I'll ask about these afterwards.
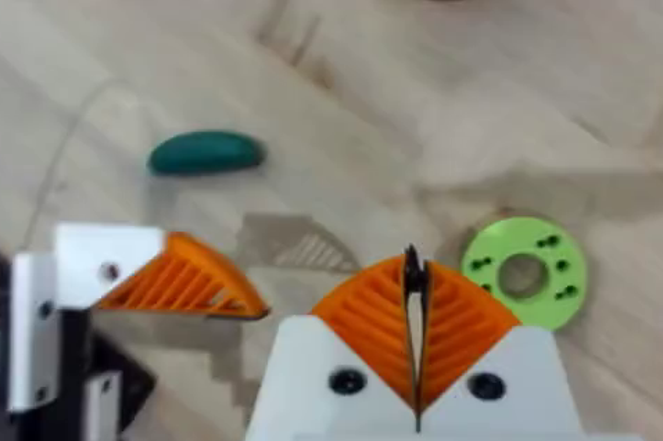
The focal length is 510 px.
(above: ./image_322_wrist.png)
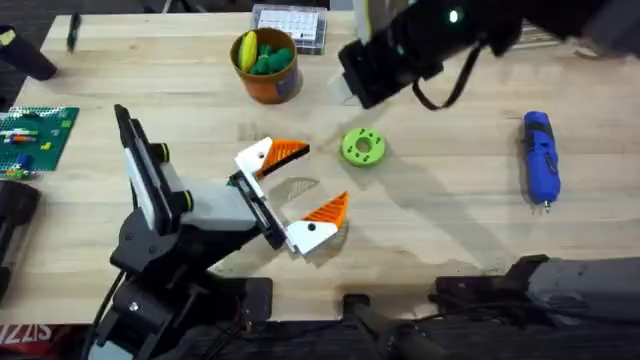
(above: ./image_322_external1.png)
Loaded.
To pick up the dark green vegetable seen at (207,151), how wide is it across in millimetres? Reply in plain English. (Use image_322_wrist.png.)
33 millimeters or so.
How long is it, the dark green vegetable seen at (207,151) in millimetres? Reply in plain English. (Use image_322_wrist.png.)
Around 85 millimeters long.
